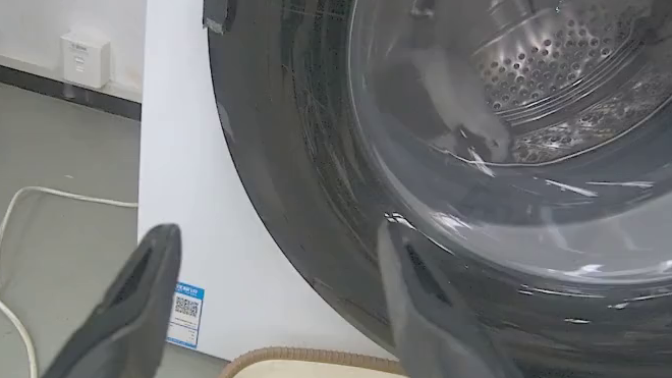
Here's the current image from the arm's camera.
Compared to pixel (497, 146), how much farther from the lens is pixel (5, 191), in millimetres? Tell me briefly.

Roughly 355 mm farther from the camera.

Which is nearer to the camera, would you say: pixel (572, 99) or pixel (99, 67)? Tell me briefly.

Pixel (572, 99), I think.

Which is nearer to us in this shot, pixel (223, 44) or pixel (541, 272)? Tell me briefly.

Pixel (223, 44).

